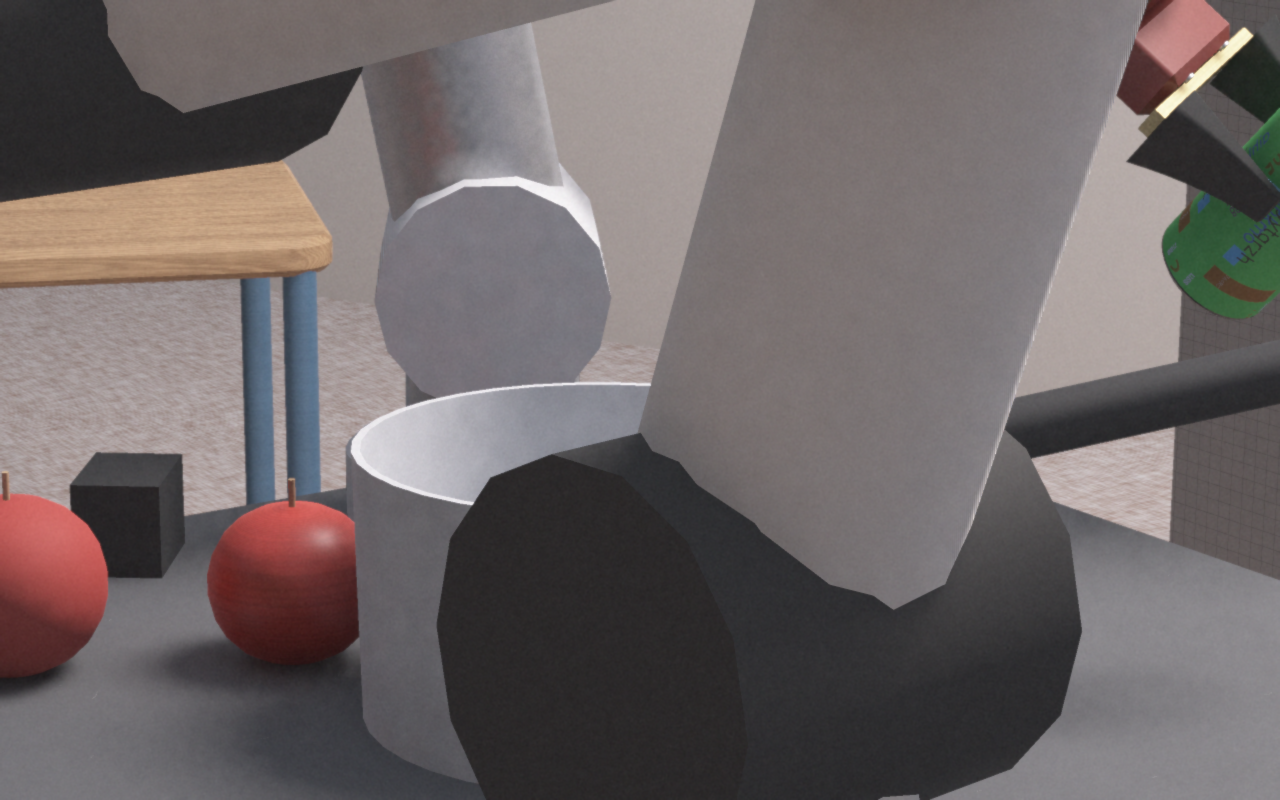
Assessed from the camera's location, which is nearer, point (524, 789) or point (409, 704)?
point (524, 789)

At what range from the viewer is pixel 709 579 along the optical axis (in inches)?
25.80

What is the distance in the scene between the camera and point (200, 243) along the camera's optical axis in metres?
2.562

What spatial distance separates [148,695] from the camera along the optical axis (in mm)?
1116

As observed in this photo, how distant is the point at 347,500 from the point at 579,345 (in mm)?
127

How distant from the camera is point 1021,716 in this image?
0.722m

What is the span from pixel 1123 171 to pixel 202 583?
265.5cm

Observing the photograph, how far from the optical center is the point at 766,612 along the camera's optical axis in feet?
2.165

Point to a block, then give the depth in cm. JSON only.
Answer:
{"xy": [133, 510], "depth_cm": 123.9}

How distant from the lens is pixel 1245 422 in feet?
7.760

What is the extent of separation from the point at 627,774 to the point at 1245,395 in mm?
475

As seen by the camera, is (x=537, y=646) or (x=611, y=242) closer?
(x=537, y=646)

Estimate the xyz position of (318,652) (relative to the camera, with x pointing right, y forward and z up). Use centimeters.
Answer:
(-11.4, 113.2, -9.0)

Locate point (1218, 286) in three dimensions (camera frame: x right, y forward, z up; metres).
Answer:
(0.241, 1.327, 0.047)

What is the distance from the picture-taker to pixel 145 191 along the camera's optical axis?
277.6cm

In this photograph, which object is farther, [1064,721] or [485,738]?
[1064,721]

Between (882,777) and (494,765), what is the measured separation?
8.9 cm

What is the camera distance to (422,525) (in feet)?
3.361
